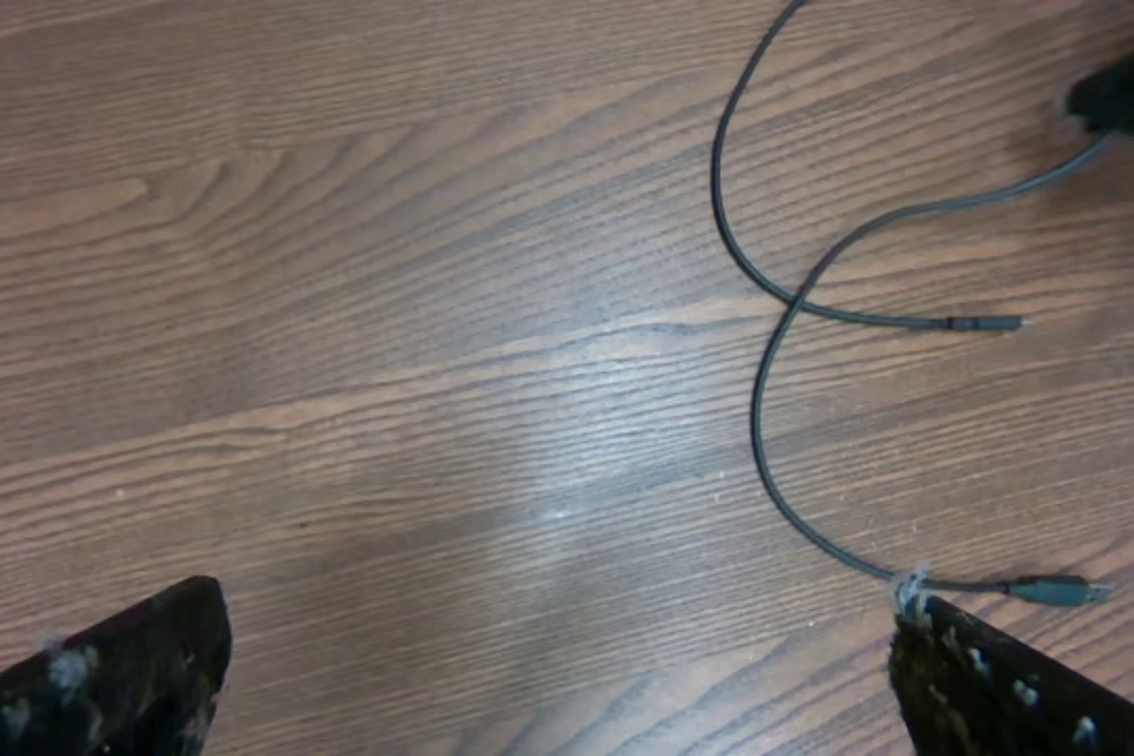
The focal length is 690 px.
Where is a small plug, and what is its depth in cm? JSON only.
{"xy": [1042, 589], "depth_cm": 32.4}
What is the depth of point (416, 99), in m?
0.342
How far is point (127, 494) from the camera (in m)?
0.303
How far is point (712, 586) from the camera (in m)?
0.317
